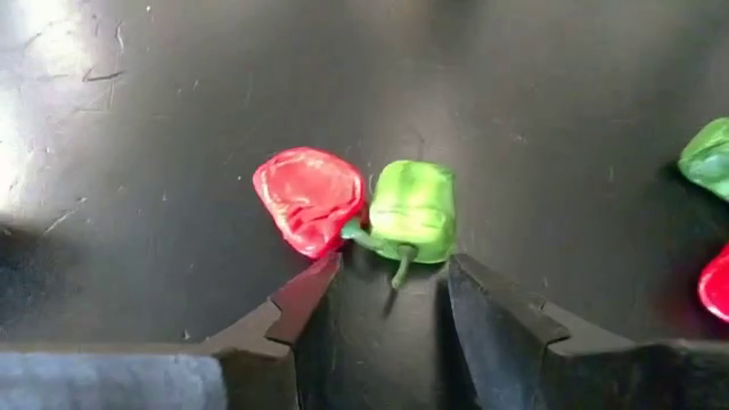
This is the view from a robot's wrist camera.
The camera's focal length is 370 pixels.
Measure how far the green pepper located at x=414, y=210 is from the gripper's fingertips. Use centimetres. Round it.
2cm.

